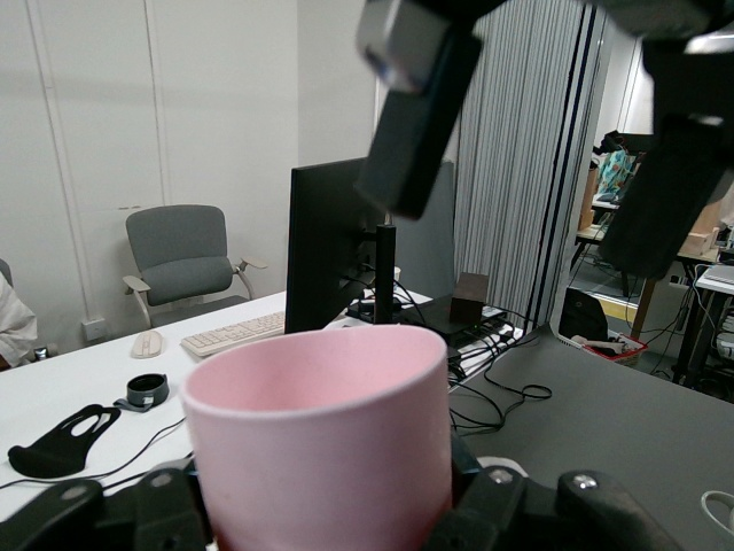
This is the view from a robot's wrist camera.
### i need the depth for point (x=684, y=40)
Around 13.6 cm.

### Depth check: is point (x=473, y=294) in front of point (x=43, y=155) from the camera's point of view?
yes

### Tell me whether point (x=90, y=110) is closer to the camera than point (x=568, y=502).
no

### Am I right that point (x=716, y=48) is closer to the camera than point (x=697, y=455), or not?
yes

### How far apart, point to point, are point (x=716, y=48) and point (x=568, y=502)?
It's about 13.5 cm.

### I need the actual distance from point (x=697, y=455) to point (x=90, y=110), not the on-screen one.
Straight line: 228.9 cm.

